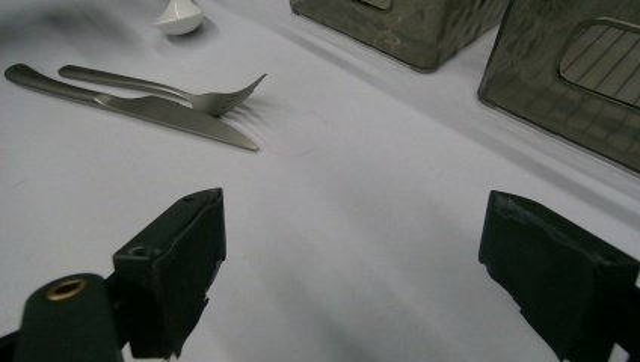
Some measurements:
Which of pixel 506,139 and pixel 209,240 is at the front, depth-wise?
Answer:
pixel 209,240
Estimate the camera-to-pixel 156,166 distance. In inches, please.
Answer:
7.4 in
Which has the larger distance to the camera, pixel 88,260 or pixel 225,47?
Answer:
pixel 225,47
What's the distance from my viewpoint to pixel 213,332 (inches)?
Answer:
5.1 in
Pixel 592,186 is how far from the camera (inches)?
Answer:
6.1 in
